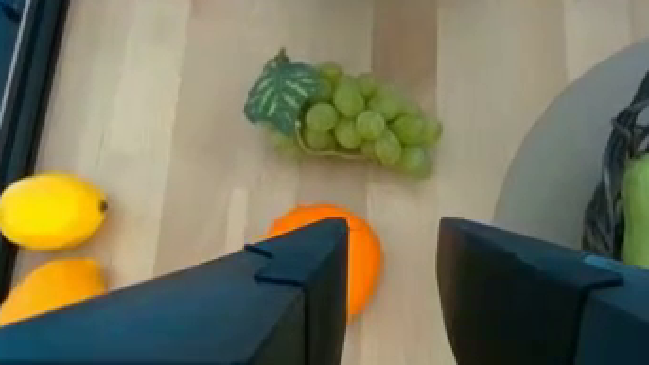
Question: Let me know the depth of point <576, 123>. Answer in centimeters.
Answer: approx. 41.7 centimeters

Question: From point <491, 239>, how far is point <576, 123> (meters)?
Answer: approx. 0.363 meters

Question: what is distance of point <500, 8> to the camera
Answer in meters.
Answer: approx. 0.445 meters

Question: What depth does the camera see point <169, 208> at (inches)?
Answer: approx. 17.1 inches

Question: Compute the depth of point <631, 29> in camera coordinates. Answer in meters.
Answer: approx. 0.429 meters

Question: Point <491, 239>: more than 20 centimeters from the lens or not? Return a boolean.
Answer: false

